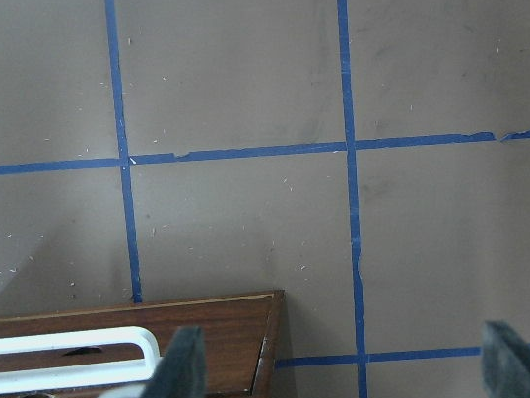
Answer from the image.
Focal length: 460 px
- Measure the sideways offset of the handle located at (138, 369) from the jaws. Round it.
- left: 15cm
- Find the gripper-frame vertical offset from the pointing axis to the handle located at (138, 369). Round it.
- down: 13cm
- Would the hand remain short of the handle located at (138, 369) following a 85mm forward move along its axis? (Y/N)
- Y
